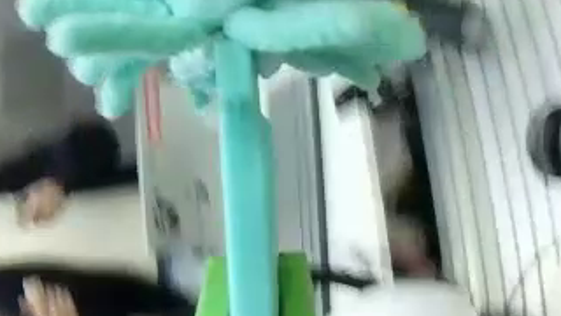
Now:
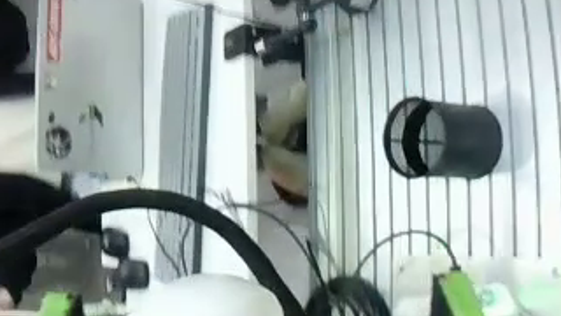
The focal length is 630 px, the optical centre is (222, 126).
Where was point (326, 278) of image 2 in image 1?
out of view
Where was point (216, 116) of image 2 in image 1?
[336, 176]
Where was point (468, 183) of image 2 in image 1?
out of view
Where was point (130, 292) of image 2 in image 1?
out of view
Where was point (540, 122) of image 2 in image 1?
out of view
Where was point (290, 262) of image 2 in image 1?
hidden
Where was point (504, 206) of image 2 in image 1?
out of view
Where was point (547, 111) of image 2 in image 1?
out of view
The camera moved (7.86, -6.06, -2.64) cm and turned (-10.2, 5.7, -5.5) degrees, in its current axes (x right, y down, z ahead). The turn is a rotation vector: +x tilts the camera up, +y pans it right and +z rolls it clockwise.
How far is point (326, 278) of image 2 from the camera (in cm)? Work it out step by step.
In image 1: out of view, so can't triangulate
Depth ≈ 80.3 cm
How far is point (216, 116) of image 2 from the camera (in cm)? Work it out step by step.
In image 1: (336, 176)
Lens distortion: small
With the camera's turn undone = (336, 176) rotated by (10.2, -5.7, 5.5) degrees = (272, 71)
Shift in x = 272 - 216 = 56 px
Pixels from centre = 272 - 222 = 50 px
Depth = (focal length * move right - pixels from centre * move ahead) / shift = (630 * 7.86 - 50 * (-2.64)) / 56 = (4951.8 - (-132)) / 56 = 5083.8 / 56 = 90.8 cm
